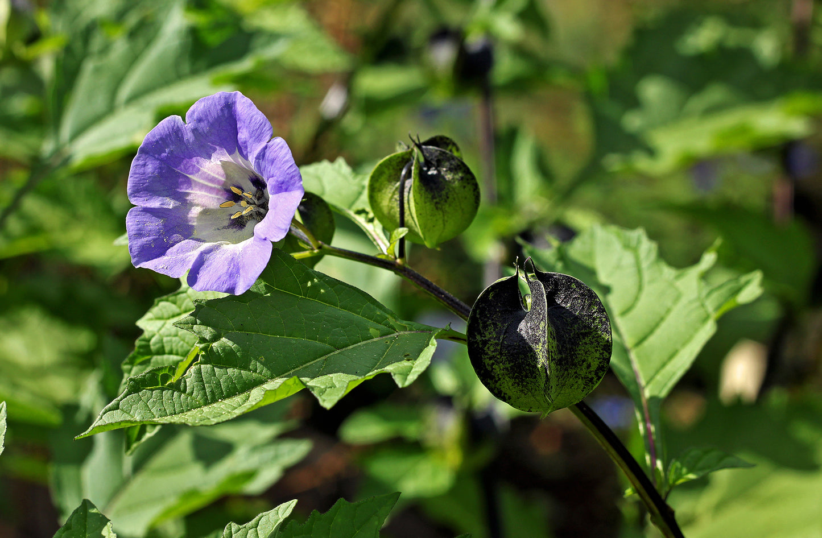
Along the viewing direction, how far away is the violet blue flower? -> The depth is 19.1cm.
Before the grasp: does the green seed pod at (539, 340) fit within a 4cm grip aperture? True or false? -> true
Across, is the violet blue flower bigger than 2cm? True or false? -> true
